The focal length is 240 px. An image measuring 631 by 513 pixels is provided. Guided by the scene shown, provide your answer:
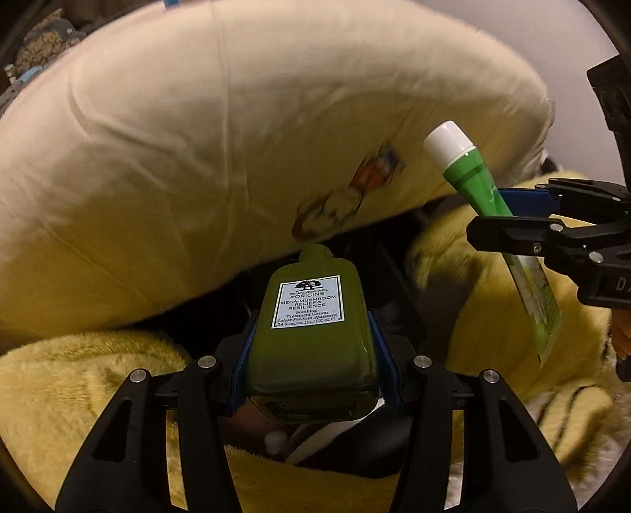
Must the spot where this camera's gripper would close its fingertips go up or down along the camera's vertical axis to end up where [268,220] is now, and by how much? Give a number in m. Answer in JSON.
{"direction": "up", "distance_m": 0.061}

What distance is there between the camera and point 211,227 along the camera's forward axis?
0.514 feet

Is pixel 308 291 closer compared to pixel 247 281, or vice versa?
pixel 308 291

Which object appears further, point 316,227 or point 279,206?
point 316,227

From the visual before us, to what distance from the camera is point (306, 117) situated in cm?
12.4

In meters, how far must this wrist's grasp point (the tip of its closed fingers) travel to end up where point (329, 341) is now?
0.048

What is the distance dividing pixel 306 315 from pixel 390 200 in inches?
8.15

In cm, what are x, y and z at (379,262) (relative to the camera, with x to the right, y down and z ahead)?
(8.5, 1.0, 32.0)

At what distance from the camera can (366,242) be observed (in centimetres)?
32.5

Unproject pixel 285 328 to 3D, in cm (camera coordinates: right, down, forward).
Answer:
(-1.2, 2.9, 9.1)

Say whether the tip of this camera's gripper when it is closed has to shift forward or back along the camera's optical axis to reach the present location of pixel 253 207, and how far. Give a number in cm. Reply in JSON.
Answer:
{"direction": "forward", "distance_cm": 3.3}

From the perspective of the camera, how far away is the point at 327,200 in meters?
0.204

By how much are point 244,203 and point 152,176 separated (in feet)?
0.218

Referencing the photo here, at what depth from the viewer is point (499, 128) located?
206 mm

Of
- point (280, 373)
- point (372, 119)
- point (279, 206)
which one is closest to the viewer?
point (280, 373)

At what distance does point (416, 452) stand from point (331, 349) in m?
0.047

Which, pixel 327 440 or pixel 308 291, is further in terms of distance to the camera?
pixel 327 440

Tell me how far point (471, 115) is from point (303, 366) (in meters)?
0.257

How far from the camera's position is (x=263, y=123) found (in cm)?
11.5

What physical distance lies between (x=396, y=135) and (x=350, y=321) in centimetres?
15.3

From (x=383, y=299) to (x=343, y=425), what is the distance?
0.182 meters

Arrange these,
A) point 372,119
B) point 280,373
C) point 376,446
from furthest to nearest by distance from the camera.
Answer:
point 376,446 → point 372,119 → point 280,373

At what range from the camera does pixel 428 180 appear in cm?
25.8

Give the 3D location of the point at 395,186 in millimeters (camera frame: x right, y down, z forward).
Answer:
(82, -71, 237)

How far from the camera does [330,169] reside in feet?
0.560

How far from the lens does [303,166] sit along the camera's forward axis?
155 millimetres

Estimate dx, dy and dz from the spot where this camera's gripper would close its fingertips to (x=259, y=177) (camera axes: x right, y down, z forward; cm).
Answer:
(-3.5, -8.3, 1.4)
